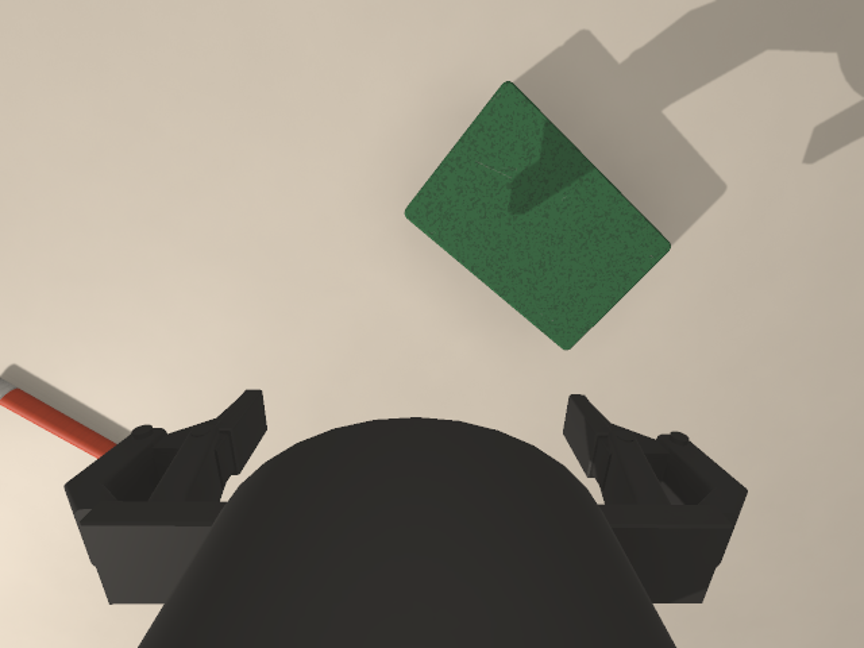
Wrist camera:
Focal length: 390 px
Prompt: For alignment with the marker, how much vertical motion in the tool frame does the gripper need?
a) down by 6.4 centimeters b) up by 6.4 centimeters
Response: a)

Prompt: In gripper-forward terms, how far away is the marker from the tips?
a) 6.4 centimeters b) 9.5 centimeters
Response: b)

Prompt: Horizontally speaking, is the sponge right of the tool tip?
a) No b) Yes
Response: b)

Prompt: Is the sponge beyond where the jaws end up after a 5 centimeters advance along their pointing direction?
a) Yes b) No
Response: a)

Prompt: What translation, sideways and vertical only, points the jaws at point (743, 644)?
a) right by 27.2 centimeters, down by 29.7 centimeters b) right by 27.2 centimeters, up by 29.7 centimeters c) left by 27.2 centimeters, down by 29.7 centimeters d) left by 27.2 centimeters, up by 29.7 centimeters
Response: a)

